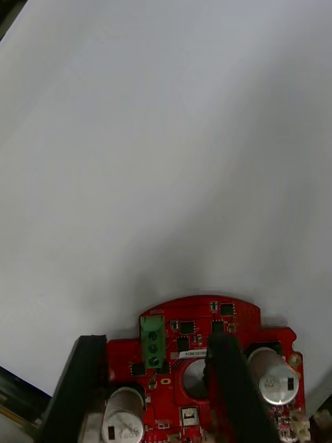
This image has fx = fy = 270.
Let me know whether the circuit board at pixel (200,316) is farther from the camera than 7.3 centimeters. Return a boolean.

true

How far does the surface at (170,138) lie from the point of view of this shot? I need it in cm.

I'd say 11.2 centimeters.

depth of the surface at (218,30)
I need it in cm.

I'd say 10.7 centimeters.

